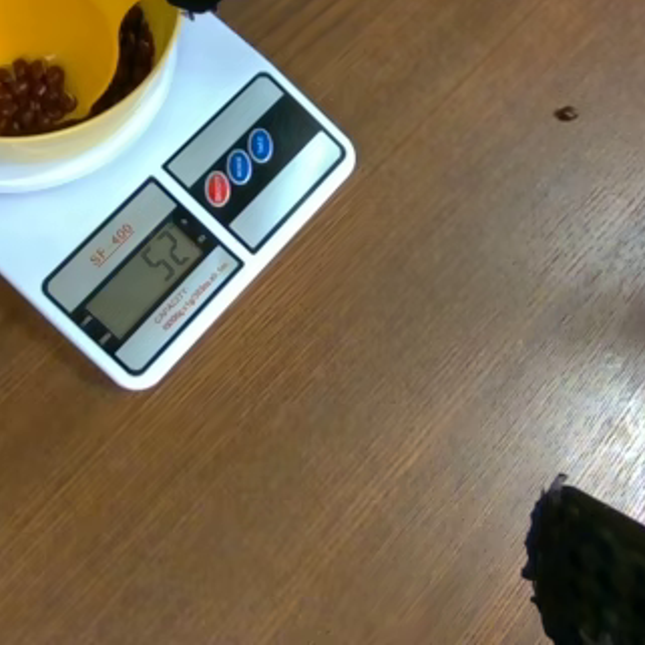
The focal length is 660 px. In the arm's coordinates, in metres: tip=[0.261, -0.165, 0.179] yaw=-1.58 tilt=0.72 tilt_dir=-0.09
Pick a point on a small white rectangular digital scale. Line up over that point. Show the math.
Small white rectangular digital scale: at (195, 252)
Where the gripper would land: (203, 477)
Offset right in the image ≈ -0.006 m
Offset up in the image ≈ 0.094 m
Image right, in the arm's axes = (cos(yaw), sin(yaw)) = (cos(-1.58), sin(-1.58)) = (-0.009, -1.000)
Image up, in the arm's axes = (-sin(yaw), cos(yaw)) = (1.000, -0.009)
Move = offset right × image right + offset up × image up = -0.006 × (-0.009, -1.000) + 0.094 × (1.000, -0.009) = (0.094, 0.005) m
New position = tip + move = (0.261, -0.165) + (0.094, 0.005) = (0.355, -0.160) m
Length of the move = √(0.094² + 0.005²) = 0.094 m
Lined up to begin with (within 0.02 m)? 0.094 ≥ 0.02, so no
